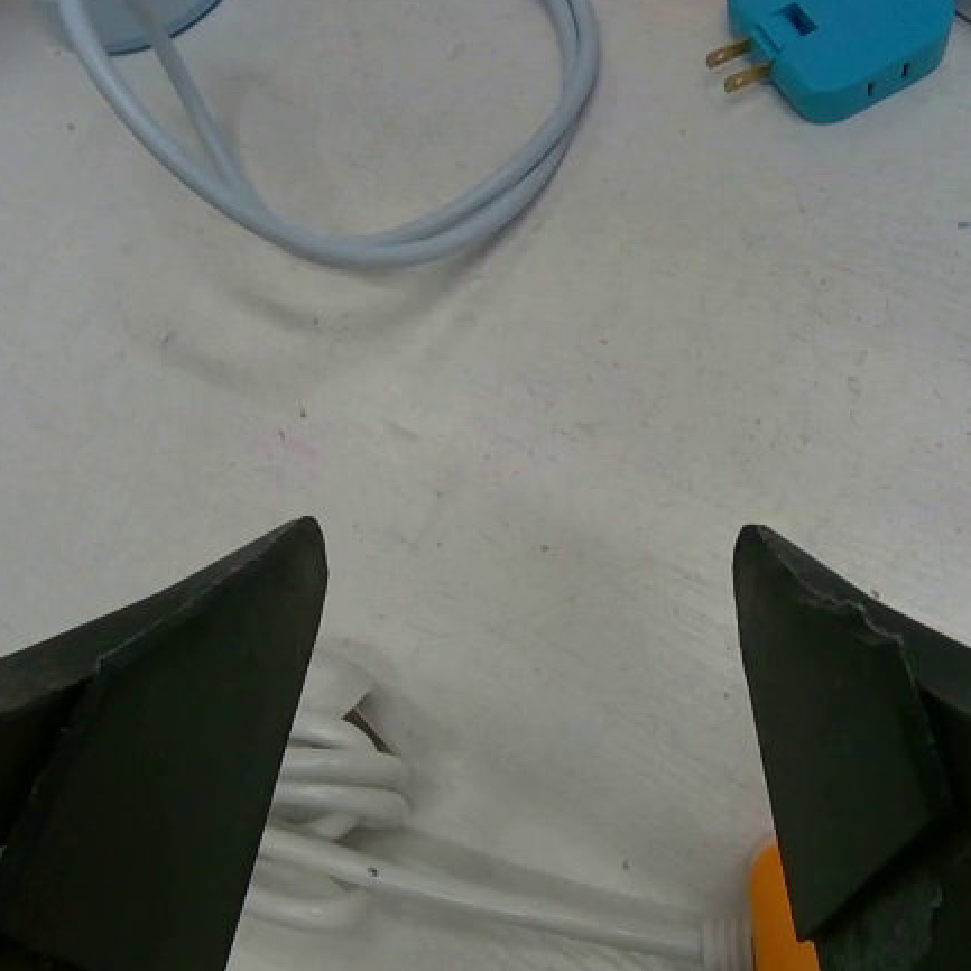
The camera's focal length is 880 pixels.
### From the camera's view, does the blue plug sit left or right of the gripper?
Right

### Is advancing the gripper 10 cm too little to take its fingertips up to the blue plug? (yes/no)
Yes

